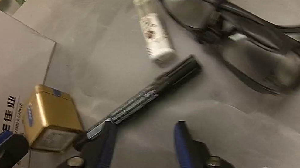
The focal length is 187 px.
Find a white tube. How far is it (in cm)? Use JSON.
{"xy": [153, 30], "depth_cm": 15.2}
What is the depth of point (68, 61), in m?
0.226
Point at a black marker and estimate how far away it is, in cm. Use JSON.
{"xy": [144, 97], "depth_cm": 13.7}
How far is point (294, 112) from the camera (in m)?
0.088
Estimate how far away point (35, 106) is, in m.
0.149
